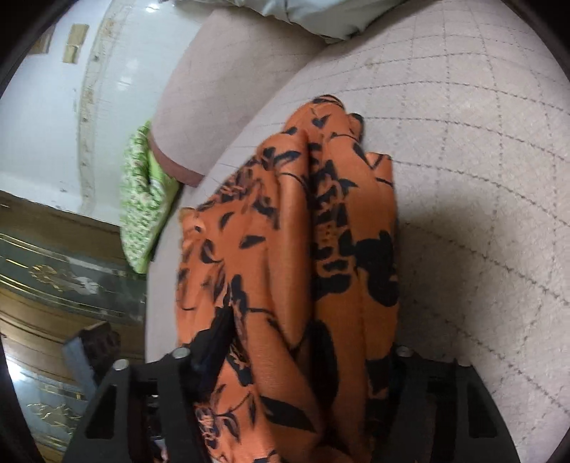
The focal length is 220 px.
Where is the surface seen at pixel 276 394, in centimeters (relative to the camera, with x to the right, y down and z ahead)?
(-0.4, 4.6, 6.1)

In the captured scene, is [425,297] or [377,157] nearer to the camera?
[425,297]

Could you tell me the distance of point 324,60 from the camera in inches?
7.87

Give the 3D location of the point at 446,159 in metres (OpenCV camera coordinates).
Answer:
(0.078, -0.045, 0.084)

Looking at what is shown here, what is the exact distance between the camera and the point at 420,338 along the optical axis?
3.20 inches

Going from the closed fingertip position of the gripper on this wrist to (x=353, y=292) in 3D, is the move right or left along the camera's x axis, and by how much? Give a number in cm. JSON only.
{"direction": "right", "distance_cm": 2.2}

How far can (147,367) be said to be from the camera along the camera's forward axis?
6.1 centimetres

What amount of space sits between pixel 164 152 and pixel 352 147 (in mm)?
526

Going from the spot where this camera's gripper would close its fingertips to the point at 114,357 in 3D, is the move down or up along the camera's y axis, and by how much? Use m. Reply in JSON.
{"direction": "down", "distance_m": 0.087}

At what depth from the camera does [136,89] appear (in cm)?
47.9

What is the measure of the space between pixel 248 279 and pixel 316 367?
0.04 meters

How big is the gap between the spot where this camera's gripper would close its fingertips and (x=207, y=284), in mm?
71

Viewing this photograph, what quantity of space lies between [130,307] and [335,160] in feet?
4.54

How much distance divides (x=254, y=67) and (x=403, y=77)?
0.28 m

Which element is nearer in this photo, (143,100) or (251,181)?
(251,181)

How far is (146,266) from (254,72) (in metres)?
0.82

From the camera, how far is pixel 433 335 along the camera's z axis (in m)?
0.08

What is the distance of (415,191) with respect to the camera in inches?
3.81

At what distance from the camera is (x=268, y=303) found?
8.1 centimetres

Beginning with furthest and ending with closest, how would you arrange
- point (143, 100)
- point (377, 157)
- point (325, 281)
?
point (143, 100) → point (377, 157) → point (325, 281)

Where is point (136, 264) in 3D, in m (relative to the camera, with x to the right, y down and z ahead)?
(-0.606, 0.058, 0.740)

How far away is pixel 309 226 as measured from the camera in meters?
0.10

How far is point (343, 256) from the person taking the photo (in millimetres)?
84

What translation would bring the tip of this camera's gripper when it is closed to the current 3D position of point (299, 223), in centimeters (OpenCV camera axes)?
(0.3, -4.7, -3.7)

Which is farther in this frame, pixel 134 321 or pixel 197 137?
pixel 134 321

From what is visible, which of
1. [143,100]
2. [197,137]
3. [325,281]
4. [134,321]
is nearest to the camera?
[325,281]

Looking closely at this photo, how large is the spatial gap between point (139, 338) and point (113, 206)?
32.21 inches
